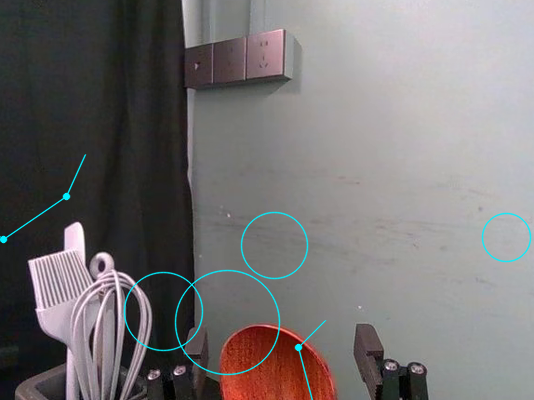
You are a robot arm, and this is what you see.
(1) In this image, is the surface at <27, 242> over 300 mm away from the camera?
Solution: yes
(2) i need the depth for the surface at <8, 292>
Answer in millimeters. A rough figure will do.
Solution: about 715 mm
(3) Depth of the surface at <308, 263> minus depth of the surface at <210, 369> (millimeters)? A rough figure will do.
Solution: about -168 mm
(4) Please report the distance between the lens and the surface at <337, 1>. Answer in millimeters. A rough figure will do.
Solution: about 677 mm
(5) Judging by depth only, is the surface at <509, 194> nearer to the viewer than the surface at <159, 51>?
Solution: yes
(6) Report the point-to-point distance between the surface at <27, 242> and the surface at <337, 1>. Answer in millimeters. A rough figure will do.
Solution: about 766 mm
